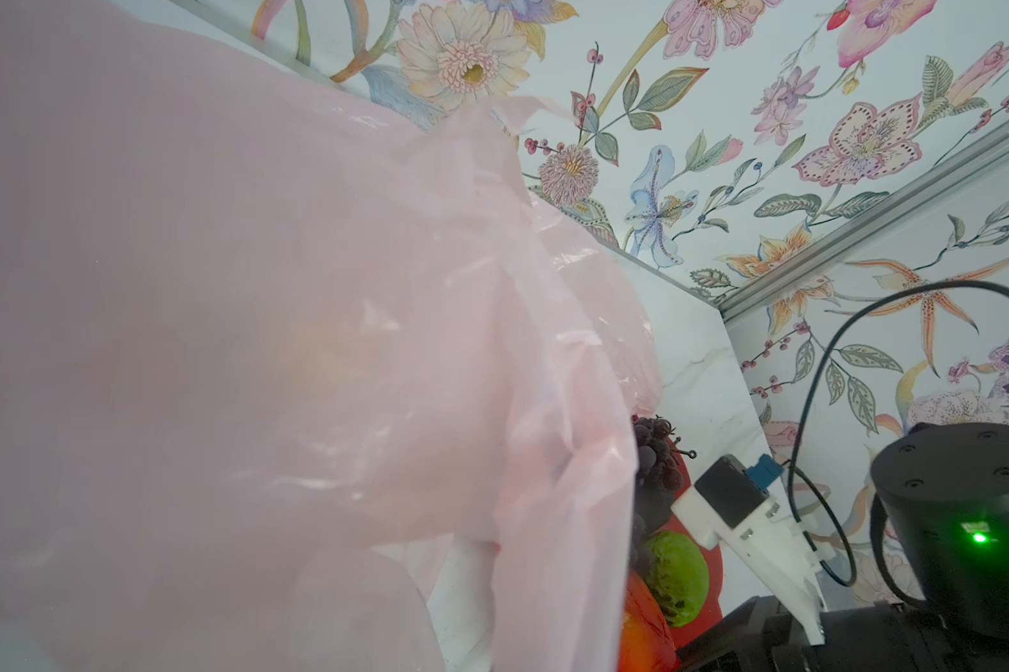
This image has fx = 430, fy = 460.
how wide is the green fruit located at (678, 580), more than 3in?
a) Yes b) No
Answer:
b
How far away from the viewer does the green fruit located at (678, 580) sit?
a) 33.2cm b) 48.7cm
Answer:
a
